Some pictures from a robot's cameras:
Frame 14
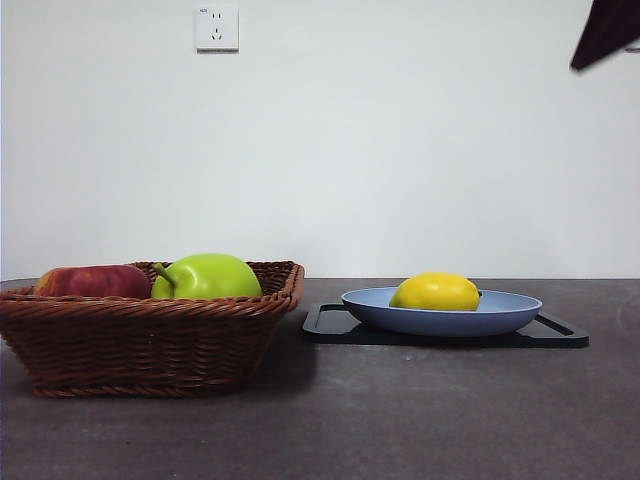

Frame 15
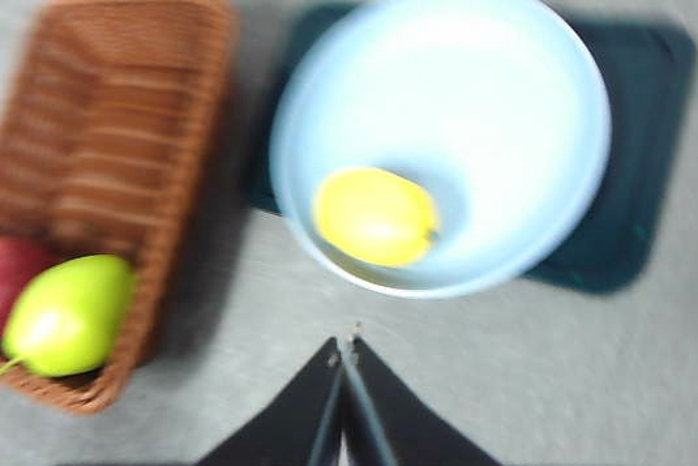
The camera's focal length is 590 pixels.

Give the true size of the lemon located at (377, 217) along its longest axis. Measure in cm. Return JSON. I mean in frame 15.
{"answer_cm": 7.5}
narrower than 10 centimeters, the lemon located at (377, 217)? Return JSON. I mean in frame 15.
{"answer": true}
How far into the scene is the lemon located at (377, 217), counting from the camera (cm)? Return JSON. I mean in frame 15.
{"answer_cm": 31.9}
